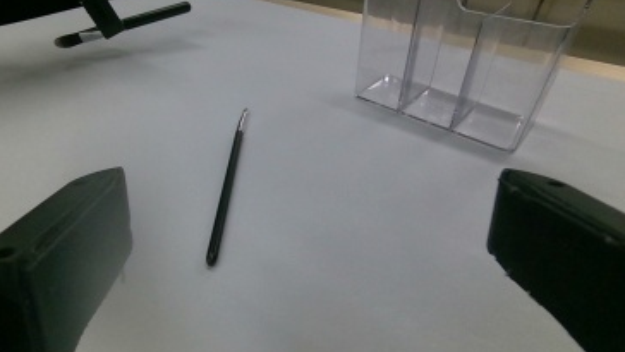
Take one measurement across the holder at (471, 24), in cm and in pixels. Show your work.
True span ~ 12.3 cm
Edges: (361, 42), (554, 64)
Span in pixels = sqrt((554 - 361)**2 + (64 - 42)**2) = 194 px
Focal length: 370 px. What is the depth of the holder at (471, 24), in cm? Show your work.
Distance = focal length * true span / span in pixels = 370 * 12.3 / 194 = 23.5 cm
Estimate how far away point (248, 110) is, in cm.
30.4
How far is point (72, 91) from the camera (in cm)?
34.0
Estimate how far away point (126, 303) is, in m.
0.170
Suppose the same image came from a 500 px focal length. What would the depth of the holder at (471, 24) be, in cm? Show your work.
Distance = focal length * true span / span in pixels = 500 * 12.3 / 194 = 31.7 cm
